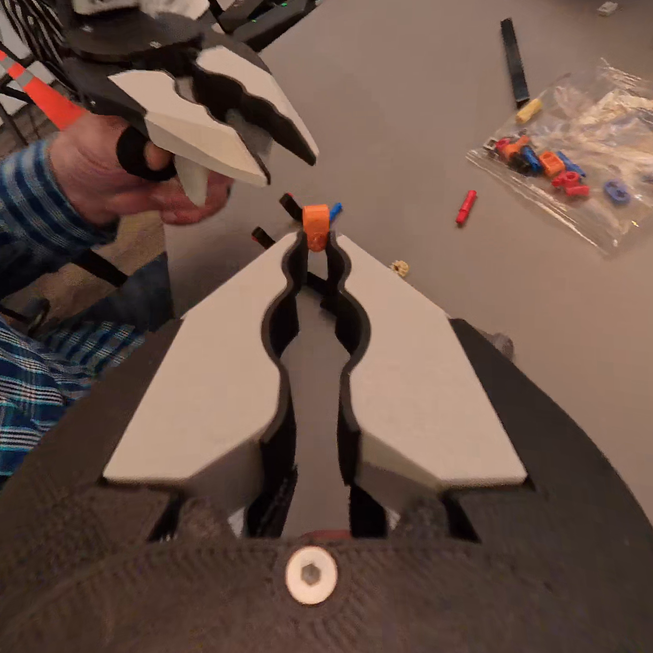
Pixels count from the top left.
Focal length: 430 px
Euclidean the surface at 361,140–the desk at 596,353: 9.1 inches.
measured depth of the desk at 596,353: 7.5 inches.
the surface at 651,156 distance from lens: 8.3 inches.
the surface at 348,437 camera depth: 3.0 inches.
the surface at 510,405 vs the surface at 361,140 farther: The surface at 361,140.
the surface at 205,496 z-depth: 2.6 inches.
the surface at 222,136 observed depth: 7.0 inches.
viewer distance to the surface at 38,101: 110.4 inches.
